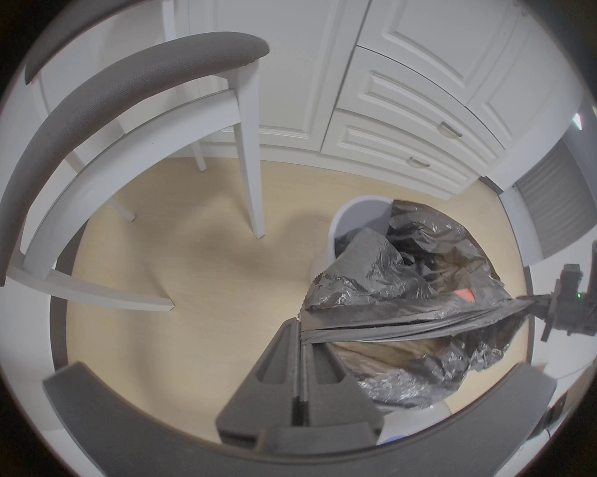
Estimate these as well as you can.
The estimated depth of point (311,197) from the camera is twenty-two inches.
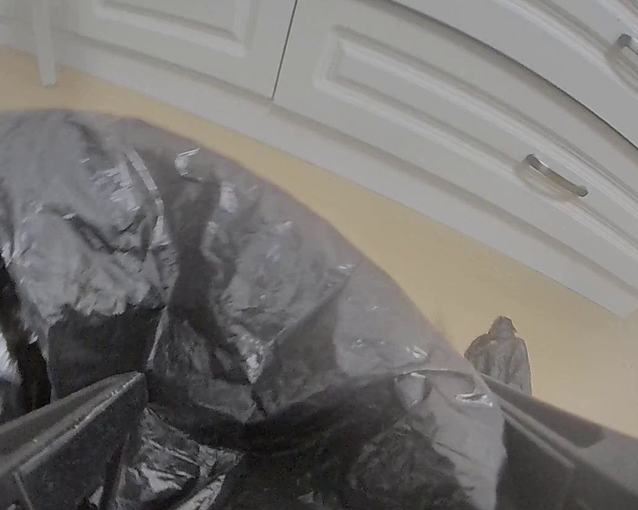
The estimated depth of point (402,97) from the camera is fourteen inches.
